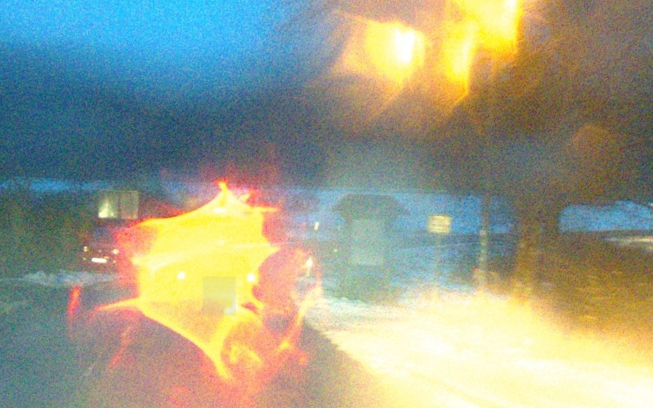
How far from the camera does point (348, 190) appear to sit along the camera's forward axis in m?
28.2

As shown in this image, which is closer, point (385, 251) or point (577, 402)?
point (577, 402)

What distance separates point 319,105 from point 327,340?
455 centimetres

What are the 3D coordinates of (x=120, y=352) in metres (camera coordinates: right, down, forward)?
(-3.08, 2.11, 14.81)

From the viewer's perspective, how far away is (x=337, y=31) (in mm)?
17633

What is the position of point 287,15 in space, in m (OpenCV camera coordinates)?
(-0.73, -3.34, 18.94)

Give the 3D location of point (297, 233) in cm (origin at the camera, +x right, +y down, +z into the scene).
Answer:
(-127, 121, 4349)

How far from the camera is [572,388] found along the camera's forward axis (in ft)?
33.9

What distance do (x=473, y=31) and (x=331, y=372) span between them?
6945mm

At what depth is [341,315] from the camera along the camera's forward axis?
23.3 meters

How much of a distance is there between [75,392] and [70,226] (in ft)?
86.9

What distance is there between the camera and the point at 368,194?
92.7ft

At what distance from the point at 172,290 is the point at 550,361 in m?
7.83

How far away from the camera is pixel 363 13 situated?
58.1 ft

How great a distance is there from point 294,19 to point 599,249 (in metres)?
7.28

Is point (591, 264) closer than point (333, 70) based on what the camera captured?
Yes

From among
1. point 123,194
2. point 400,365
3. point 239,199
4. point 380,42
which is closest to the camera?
point 400,365

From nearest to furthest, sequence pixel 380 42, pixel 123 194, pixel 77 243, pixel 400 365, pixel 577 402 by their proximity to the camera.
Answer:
pixel 577 402 → pixel 400 365 → pixel 380 42 → pixel 77 243 → pixel 123 194

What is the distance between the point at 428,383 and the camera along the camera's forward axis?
447 inches

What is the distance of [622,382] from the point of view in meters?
10.5

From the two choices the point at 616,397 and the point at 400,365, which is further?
the point at 400,365

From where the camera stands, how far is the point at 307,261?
142ft

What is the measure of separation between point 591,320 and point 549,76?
520 centimetres
